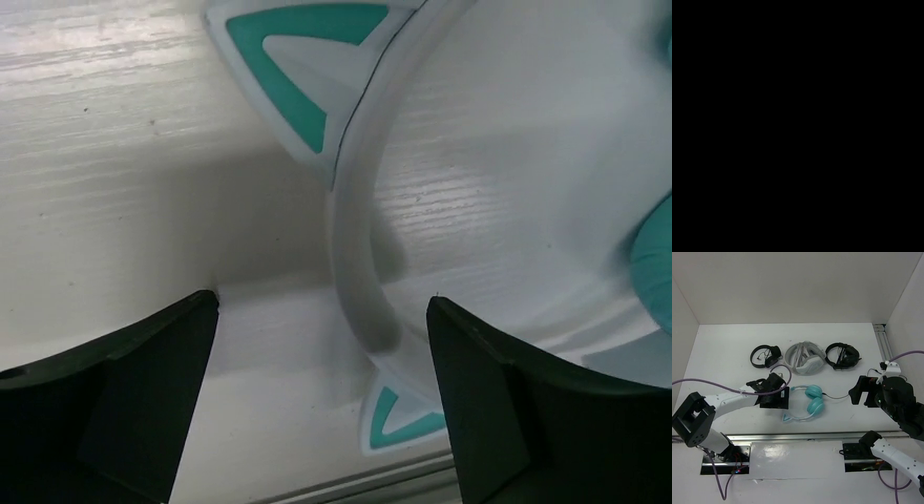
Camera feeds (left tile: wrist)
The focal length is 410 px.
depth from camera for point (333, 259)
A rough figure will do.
0.15 m

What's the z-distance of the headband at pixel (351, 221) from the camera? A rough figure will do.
0.15 m

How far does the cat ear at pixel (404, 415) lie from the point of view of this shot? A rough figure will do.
0.20 m

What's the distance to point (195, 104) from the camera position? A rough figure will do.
0.12 m

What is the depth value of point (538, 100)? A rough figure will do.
0.14 m

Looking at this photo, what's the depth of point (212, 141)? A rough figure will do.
0.13 m

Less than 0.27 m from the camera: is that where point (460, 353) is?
Yes

